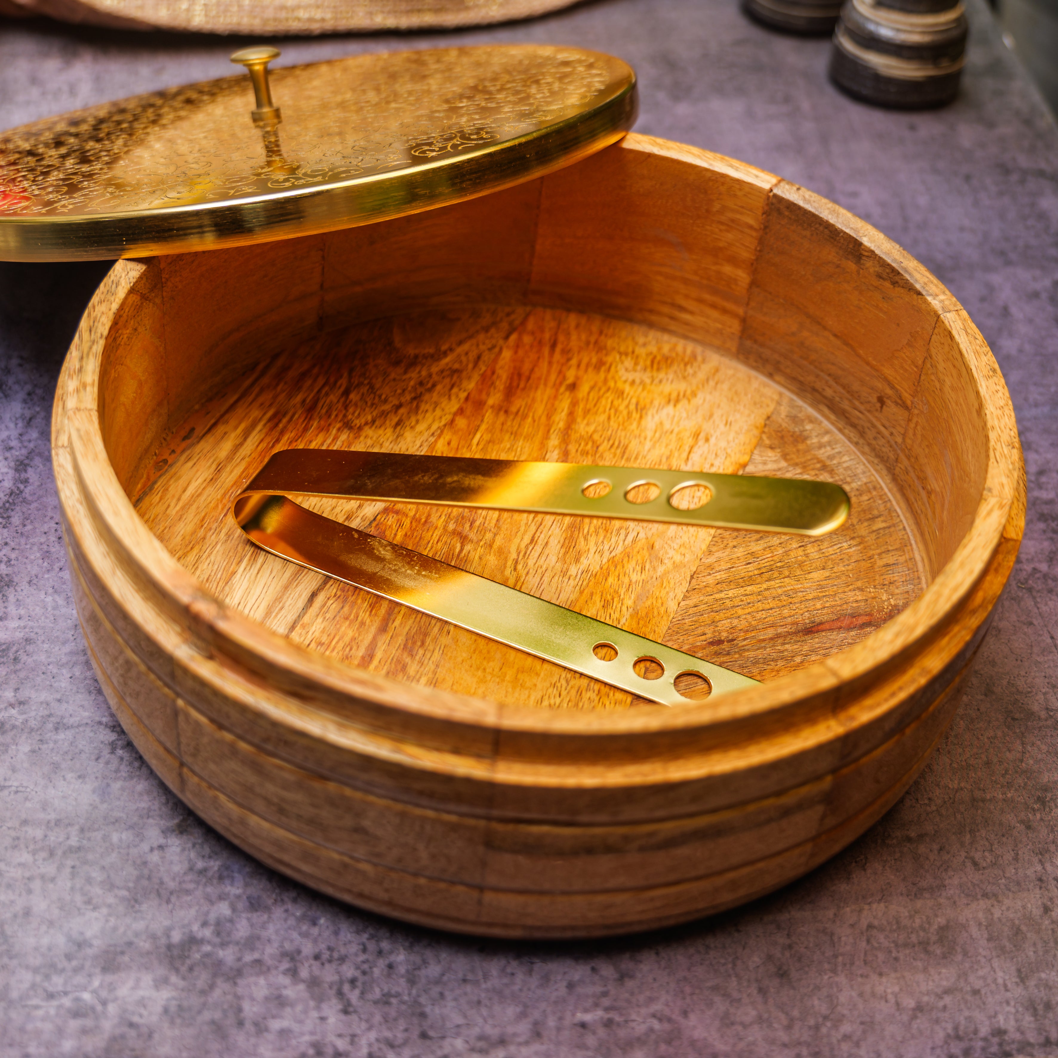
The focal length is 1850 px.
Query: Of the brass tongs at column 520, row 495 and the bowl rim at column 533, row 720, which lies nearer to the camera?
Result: bowl rim
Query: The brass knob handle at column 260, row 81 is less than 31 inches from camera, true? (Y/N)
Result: Y
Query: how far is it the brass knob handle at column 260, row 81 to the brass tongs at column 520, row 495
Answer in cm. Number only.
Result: 13.2
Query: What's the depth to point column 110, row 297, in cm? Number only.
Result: 45.9
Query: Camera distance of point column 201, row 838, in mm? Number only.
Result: 439
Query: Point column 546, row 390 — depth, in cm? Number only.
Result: 53.6
